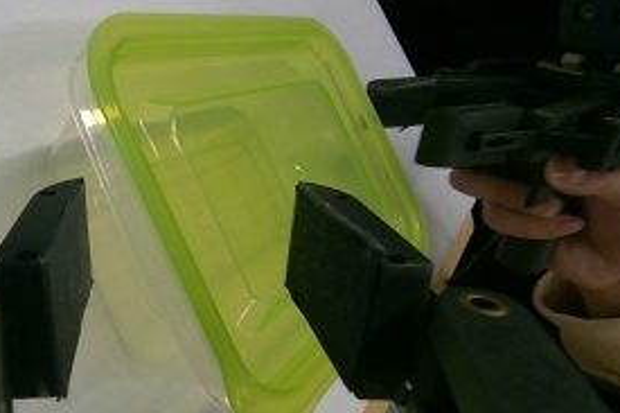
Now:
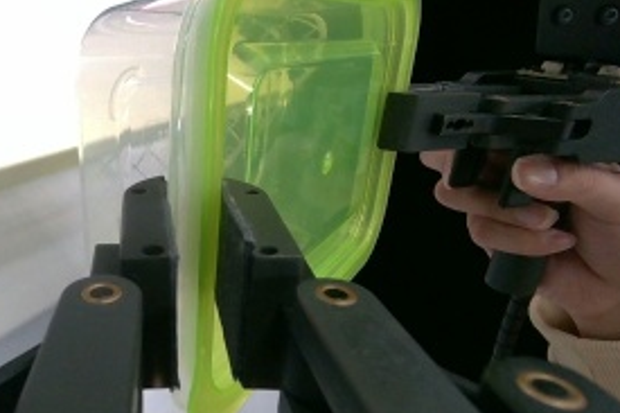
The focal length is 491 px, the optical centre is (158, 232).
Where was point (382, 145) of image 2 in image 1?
moved
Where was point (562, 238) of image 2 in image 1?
moved
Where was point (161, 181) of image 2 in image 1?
moved
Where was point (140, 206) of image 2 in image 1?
on the gripper
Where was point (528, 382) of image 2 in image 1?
on the gripper
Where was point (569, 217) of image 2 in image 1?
moved
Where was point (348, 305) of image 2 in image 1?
on the gripper
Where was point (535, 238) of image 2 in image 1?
moved
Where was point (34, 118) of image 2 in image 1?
out of view
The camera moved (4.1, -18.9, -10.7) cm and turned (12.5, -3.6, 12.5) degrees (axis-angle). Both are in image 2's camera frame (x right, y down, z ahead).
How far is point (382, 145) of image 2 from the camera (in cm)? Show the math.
In image 1: it moved, so can't triangulate
Depth ≈ 20.4 cm
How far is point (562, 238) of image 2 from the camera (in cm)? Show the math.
In image 1: it moved, so can't triangulate
Depth ≈ 23.6 cm
